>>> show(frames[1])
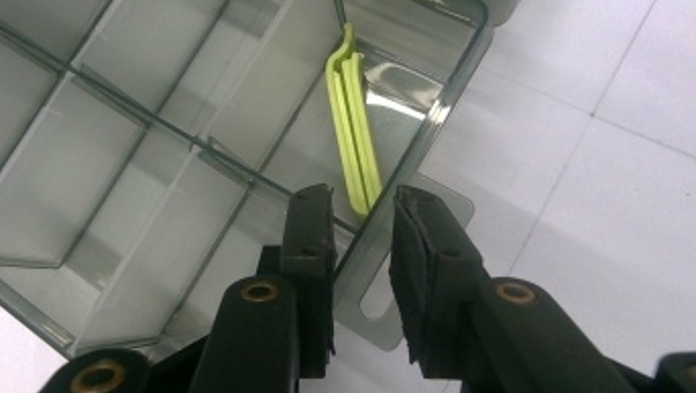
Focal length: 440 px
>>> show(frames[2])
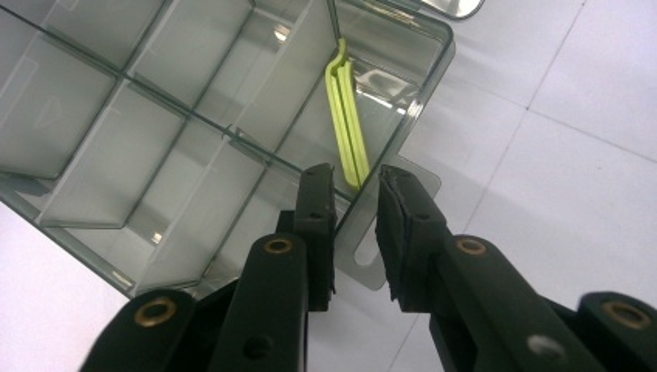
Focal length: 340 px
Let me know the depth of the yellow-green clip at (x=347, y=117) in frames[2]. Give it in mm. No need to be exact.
138
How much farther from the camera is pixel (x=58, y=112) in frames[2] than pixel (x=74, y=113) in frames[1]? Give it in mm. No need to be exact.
24
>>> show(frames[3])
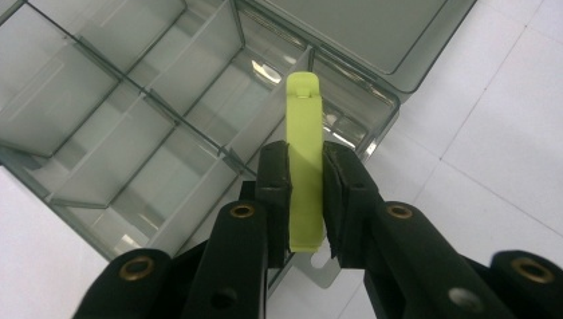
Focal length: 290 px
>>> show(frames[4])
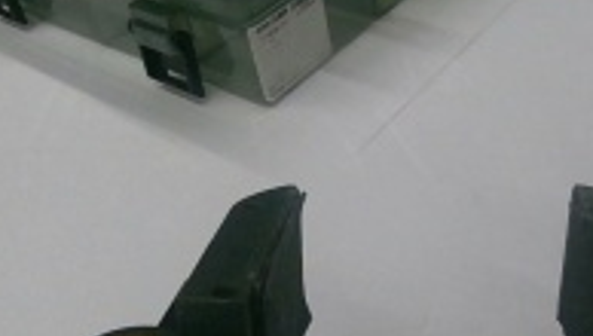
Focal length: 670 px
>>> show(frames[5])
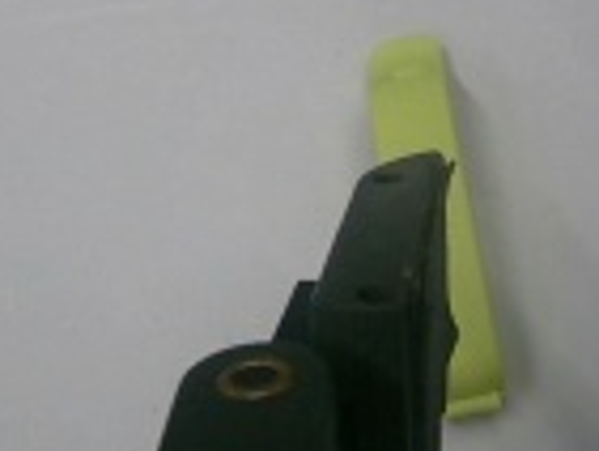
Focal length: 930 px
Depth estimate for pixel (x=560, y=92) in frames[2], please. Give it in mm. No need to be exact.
138
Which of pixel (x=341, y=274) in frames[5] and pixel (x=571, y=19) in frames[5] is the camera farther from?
pixel (x=571, y=19) in frames[5]
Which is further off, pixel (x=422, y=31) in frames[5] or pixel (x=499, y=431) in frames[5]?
pixel (x=422, y=31) in frames[5]
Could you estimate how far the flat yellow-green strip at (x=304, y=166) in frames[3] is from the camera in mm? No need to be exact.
99
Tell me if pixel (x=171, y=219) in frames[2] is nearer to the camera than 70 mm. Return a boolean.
False
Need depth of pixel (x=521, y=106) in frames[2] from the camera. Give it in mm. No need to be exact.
140
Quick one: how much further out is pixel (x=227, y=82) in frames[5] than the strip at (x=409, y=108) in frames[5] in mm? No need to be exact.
26
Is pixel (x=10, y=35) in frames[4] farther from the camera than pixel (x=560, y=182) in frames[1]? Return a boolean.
True
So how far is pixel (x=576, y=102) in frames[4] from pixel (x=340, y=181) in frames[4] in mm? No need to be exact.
81
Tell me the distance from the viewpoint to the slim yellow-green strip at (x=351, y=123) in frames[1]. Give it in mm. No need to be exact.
142
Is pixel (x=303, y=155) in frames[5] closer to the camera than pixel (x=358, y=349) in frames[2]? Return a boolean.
False
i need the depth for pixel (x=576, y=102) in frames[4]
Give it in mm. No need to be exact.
207
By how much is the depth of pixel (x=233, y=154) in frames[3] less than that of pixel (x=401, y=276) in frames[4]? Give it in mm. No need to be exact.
35
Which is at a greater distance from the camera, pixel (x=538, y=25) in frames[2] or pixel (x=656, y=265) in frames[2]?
pixel (x=538, y=25) in frames[2]
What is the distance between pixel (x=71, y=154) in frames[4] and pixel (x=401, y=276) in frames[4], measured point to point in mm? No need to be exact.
129
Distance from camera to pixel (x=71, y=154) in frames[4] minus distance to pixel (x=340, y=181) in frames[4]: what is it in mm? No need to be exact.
39
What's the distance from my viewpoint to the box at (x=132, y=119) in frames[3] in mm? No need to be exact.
137
